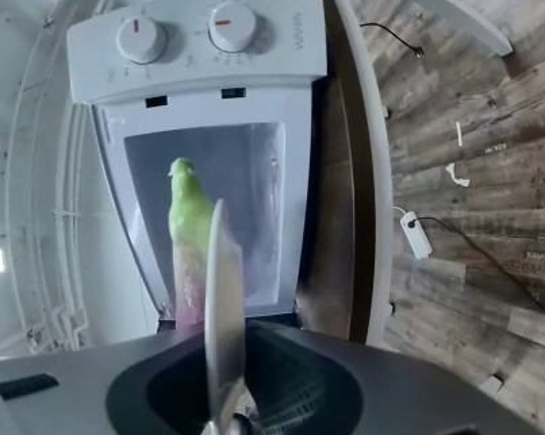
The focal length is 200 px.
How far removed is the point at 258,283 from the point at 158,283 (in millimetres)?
160

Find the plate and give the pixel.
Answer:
(222, 295)

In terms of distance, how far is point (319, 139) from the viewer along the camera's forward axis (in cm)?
23.2

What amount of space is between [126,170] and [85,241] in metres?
2.777

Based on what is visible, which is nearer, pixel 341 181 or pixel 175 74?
pixel 175 74

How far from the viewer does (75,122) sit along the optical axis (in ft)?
5.170

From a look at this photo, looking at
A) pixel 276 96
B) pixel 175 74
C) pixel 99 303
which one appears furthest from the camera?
pixel 99 303

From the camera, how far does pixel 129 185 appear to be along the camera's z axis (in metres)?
0.195

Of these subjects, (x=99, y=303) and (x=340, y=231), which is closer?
(x=340, y=231)

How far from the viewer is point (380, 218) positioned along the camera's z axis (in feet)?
0.666

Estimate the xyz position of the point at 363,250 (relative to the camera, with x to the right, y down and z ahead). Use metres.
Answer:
(0.087, 0.031, 0.191)

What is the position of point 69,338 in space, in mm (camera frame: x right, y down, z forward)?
(-2273, 1437, 1445)

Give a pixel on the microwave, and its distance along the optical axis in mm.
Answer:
(210, 38), 128 mm

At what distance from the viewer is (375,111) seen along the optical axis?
0.197 m

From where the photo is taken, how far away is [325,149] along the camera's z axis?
0.734 ft

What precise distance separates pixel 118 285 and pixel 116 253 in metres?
0.418

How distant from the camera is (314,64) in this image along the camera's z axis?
0.158 meters

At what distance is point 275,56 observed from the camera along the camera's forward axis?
5.85 inches

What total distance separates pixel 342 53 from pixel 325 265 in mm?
238
